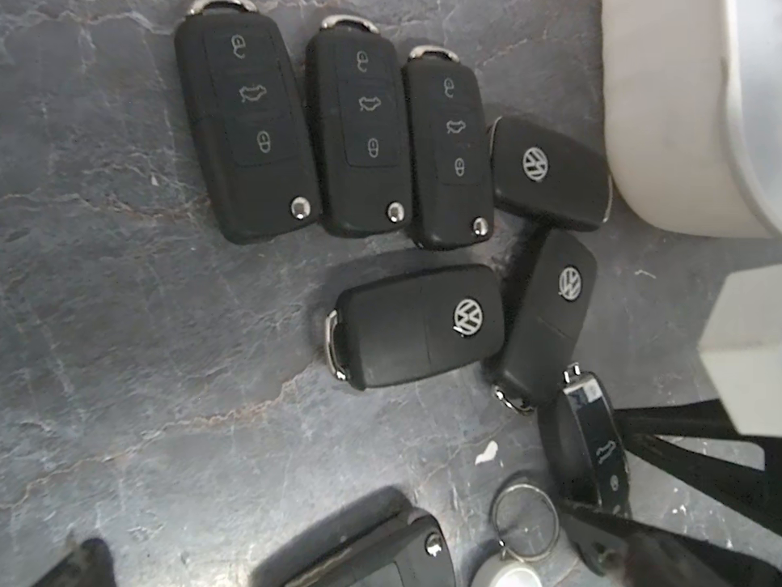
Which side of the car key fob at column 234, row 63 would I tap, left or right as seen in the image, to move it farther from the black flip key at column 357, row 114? right
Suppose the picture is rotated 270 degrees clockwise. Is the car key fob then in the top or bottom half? bottom
